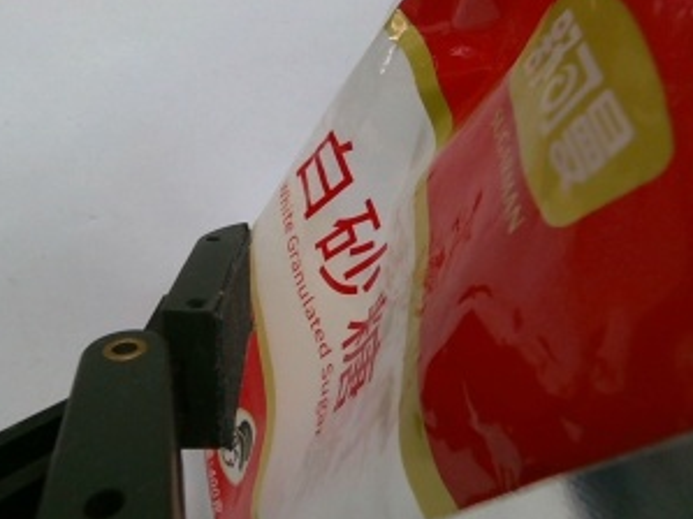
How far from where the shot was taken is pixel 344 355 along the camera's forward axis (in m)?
0.094

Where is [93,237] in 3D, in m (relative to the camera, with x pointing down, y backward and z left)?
(-0.010, -0.210, 0.110)

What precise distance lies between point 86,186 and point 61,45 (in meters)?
0.102

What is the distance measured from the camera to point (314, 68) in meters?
0.338

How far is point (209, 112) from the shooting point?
27.9 cm

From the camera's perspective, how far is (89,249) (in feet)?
0.676

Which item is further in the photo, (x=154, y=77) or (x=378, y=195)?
(x=154, y=77)

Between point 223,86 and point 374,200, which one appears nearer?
point 374,200

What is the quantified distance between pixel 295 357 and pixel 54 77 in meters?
0.230

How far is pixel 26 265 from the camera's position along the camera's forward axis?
0.191 metres

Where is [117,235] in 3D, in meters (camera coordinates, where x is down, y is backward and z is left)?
(-0.011, -0.215, 0.102)

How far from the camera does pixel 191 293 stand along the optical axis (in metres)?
0.080

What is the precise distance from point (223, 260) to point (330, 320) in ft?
0.080

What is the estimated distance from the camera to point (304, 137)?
11.71 inches

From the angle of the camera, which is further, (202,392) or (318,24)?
(318,24)

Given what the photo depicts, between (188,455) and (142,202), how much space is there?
117 mm

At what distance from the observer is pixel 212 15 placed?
329 mm

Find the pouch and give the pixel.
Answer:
(506, 269)
